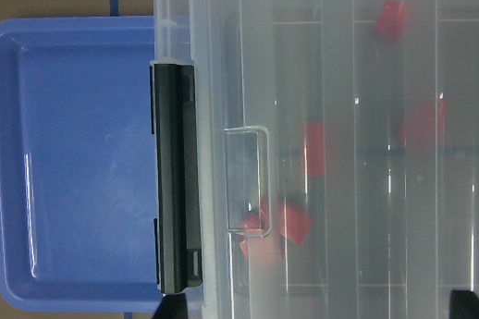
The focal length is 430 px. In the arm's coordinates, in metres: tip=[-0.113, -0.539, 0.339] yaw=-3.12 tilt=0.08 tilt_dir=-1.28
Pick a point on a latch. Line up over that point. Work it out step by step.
Latch: pixel (173, 173)
Spot straight below the gripper: (302, 186)
Error right in the image ≈ -0.100 m
Error up in the image ≈ 0.034 m
Image right, in the arm's axes = (cos(yaw), sin(yaw)) = (cos(-3.12), sin(-3.12)) = (-1.000, -0.022)
Image up, in the arm's axes = (-sin(yaw), cos(yaw)) = (0.022, -1.000)
Move = error right · image right + error up · image up = -0.100 · (-1.000, -0.022) + 0.034 · (0.022, -1.000) = (0.101, -0.032) m
Target = tip + move = (-0.113, -0.539) + (0.101, -0.032) = (-0.012, -0.571) m
Length of the move = √(0.101² + (-0.032)²) = 0.106 m
Lined up before the move (within 0.02 m)? 0.106 ≥ 0.02, so no
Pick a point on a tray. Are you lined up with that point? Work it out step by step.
Tray: pixel (76, 164)
Spot straight below the gripper: (302, 186)
Error right in the image ≈ -0.265 m
Error up in the image ≈ 0.032 m
Image right, in the arm's axes = (cos(yaw), sin(yaw)) = (cos(-3.12), sin(-3.12)) = (-1.000, -0.022)
Image up, in the arm's axes = (-sin(yaw), cos(yaw)) = (0.022, -1.000)
Move = error right · image right + error up · image up = -0.265 · (-1.000, -0.022) + 0.032 · (0.022, -1.000) = (0.266, -0.026) m
Target = tip + move = (-0.113, -0.539) + (0.266, -0.026) = (0.153, -0.565) m
Length of the move = √(0.266² + (-0.026)²) = 0.267 m
Lined up (within 0.02 m)? 0.267 ≥ 0.02, so no
